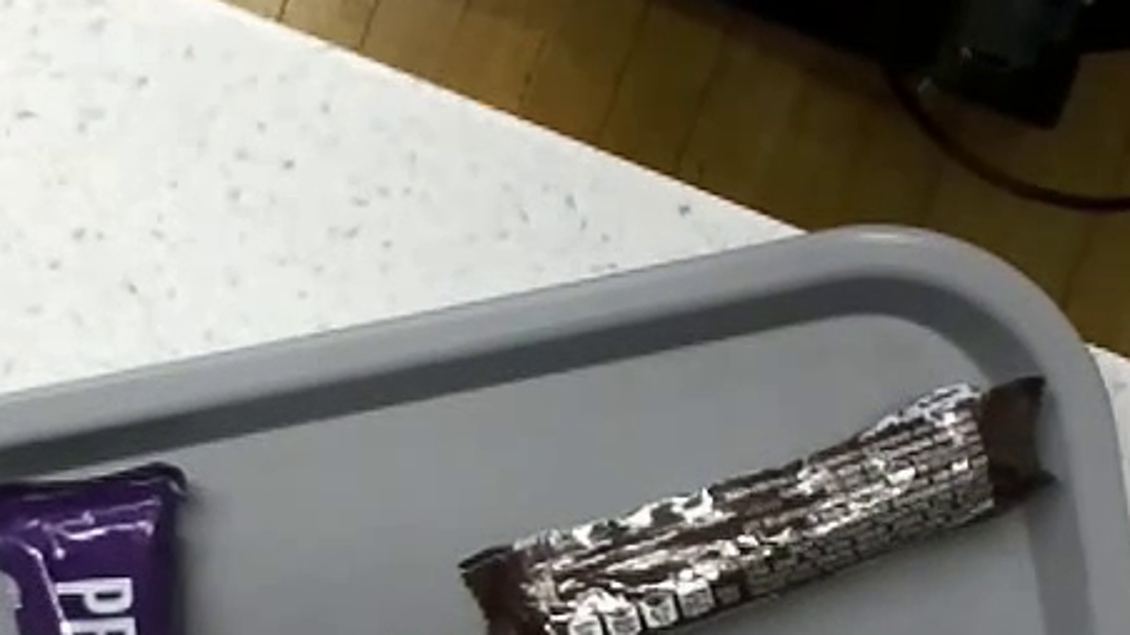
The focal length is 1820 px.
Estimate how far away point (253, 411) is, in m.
0.416
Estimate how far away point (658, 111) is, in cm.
126.2
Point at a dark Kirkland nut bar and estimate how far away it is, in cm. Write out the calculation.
Pixel: (591, 586)
Opposite edges: (485, 626), (1036, 430)
Span in the image = sqrt((1036 - 485)^2 + (626 - 430)^2) = 585 px
Real span: about 13.3 cm
Depth = focal length * real span / span in the image = 1820 * 13.3 / 585 = 41.4 cm
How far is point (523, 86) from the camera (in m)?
1.254
